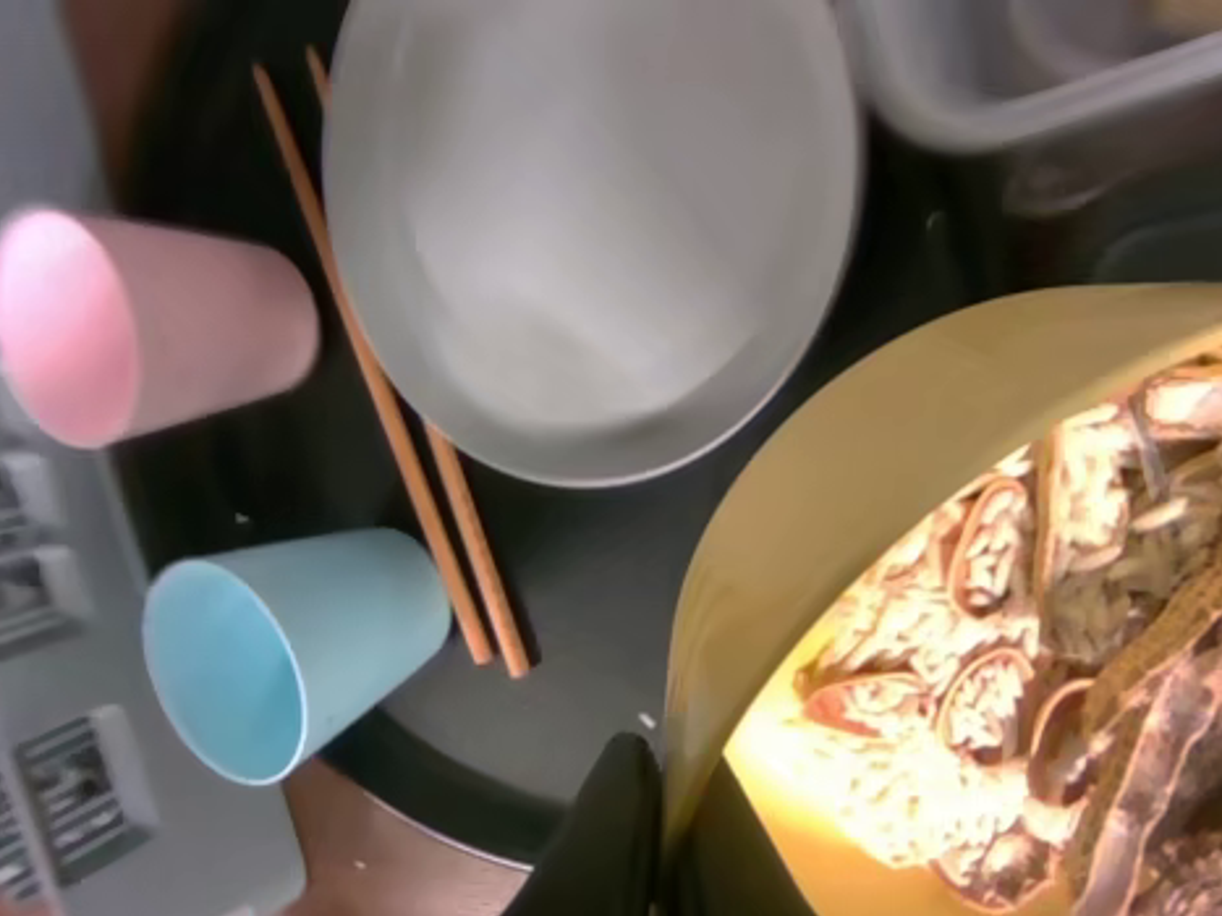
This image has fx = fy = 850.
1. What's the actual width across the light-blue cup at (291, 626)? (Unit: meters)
About 0.067 meters.
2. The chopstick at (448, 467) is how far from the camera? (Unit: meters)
Around 0.315 meters.
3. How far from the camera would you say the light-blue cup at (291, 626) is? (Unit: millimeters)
257 millimeters.
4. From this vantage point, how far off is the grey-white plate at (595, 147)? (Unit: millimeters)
About 266 millimeters.
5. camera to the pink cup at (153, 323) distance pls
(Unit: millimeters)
About 263 millimeters from the camera.
